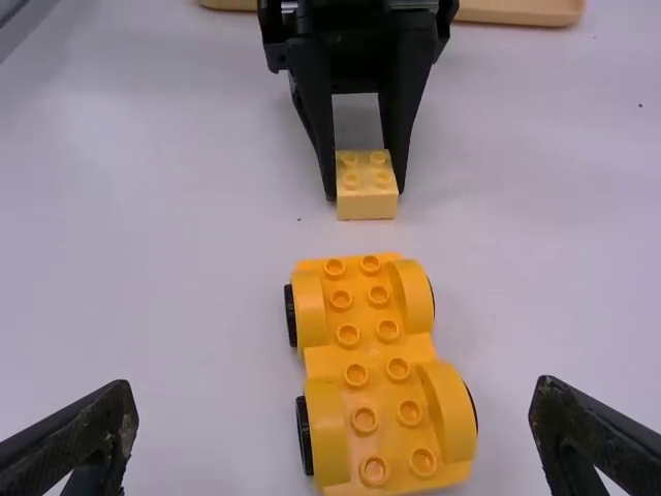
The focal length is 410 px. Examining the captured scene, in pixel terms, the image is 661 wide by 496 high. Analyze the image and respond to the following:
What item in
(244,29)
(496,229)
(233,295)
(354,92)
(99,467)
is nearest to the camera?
(99,467)

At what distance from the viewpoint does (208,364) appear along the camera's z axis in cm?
17.3

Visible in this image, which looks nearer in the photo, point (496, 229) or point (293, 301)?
point (293, 301)

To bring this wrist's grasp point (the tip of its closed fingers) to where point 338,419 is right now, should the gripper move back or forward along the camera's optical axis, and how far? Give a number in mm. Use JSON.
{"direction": "forward", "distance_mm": 38}

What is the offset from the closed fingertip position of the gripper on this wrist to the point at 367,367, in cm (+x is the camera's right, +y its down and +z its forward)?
(1.3, 0.9, 6.0)

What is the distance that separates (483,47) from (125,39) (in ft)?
1.01

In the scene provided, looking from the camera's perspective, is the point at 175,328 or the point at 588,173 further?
the point at 588,173

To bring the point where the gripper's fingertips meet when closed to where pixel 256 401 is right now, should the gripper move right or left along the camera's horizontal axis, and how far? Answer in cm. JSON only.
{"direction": "left", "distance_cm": 3.1}

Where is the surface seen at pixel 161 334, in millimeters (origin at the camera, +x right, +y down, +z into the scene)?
(-76, 36, 180)

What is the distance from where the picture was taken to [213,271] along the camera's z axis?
0.20 meters

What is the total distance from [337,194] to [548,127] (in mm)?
179

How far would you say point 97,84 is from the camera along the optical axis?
294 mm

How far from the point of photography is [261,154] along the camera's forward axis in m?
0.26

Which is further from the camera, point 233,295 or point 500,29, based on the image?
point 500,29

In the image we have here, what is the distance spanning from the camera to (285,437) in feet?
0.51

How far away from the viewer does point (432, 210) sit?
234 millimetres

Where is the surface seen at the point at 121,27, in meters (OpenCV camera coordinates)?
(-0.182, -0.195, 0.347)

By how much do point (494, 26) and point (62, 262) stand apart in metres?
0.41

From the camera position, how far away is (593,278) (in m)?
0.21

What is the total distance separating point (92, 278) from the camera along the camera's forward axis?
196 mm

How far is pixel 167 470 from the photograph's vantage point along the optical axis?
0.15 metres

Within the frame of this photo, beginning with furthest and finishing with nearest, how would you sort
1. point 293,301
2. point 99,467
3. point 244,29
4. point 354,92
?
point 244,29 → point 354,92 → point 293,301 → point 99,467

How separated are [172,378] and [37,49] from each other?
0.31m

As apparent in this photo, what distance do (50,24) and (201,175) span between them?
0.24 meters

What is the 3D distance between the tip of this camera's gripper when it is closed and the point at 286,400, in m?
0.08

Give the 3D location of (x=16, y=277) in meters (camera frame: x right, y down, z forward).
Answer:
(-0.153, 0.012, 0.194)

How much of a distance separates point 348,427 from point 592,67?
0.37 m
